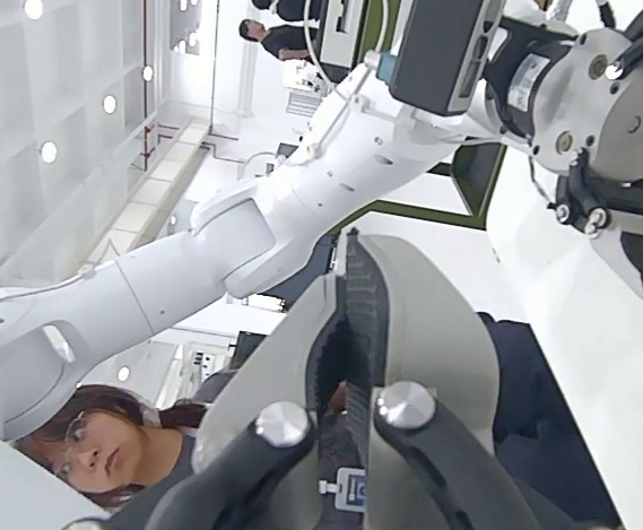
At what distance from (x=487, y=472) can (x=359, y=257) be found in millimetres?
53

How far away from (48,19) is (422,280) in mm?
6570

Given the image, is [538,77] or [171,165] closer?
[538,77]

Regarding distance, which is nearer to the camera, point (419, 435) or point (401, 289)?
point (419, 435)

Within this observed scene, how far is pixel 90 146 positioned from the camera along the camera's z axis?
6.594m

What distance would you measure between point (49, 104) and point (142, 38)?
6.356ft

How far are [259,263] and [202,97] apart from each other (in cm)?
730.1

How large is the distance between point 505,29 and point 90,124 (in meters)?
6.998

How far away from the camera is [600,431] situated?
0.395 meters

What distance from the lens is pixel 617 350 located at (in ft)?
1.269

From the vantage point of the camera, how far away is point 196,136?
277.72 inches

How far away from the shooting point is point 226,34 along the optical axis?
6960mm

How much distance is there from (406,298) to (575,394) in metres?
0.408

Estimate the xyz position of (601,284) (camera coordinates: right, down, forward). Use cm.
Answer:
(22.5, 1.5, 42.0)

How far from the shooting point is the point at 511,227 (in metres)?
0.644

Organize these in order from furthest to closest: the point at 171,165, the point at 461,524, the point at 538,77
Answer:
the point at 171,165, the point at 538,77, the point at 461,524

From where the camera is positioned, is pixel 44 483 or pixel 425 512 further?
pixel 44 483

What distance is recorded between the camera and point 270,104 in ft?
22.597

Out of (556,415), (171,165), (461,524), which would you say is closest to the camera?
(461,524)

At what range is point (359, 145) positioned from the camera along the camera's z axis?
17.19 inches

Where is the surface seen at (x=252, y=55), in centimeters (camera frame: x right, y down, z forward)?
(-90.1, -262.0, 684.7)

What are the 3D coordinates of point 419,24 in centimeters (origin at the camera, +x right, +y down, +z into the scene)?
(4.1, -10.4, 23.1)

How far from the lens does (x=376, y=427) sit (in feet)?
0.272
